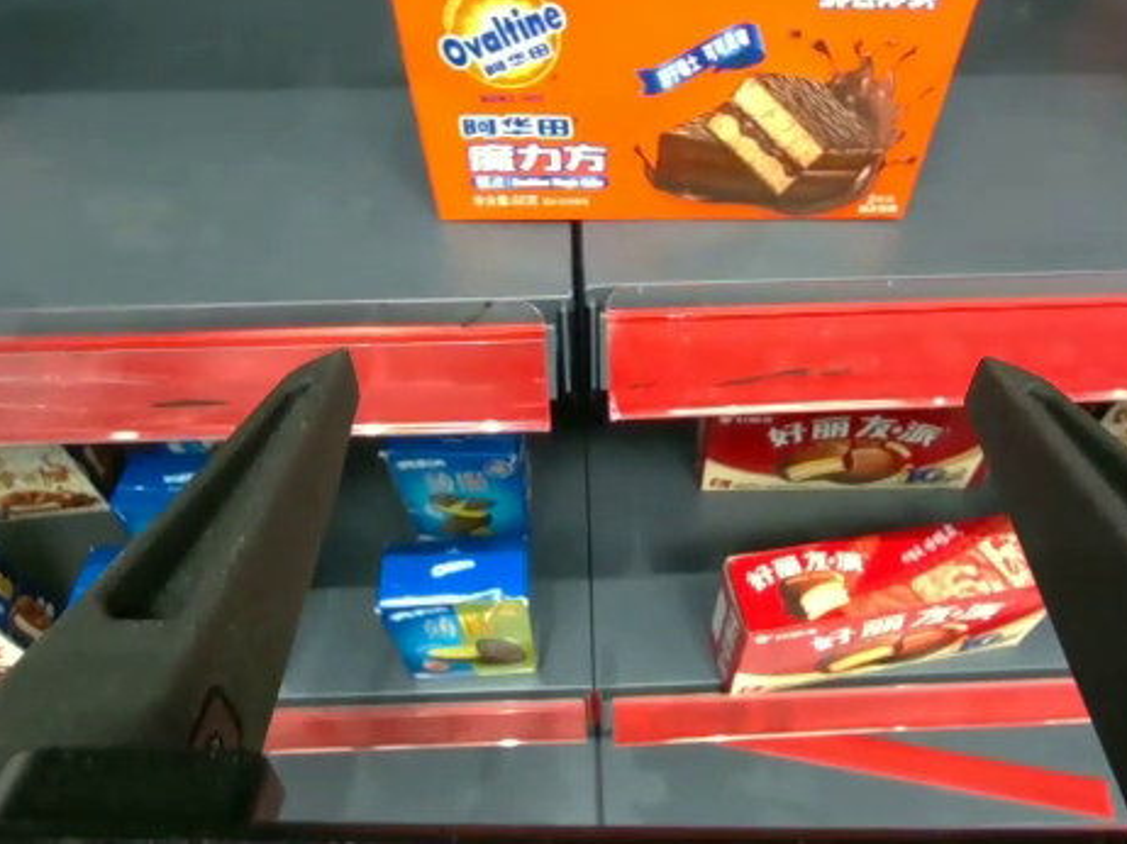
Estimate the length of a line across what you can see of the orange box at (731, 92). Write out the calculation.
Physical size ≈ 17.6 cm
Edges: (413, 92), (945, 92)
Size in the image = 945 − 413 = 532 px
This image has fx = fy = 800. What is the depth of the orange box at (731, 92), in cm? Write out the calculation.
Depth = focal length × physical size / size in the image = 800 × 17.6 / 532 = 26.5 cm
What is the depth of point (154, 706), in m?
0.067
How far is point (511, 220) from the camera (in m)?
0.304
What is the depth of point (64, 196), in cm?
30.9
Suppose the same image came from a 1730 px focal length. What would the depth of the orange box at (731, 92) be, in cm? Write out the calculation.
Depth = focal length × physical size / size in the image = 1730 × 17.6 / 532 = 57.2 cm
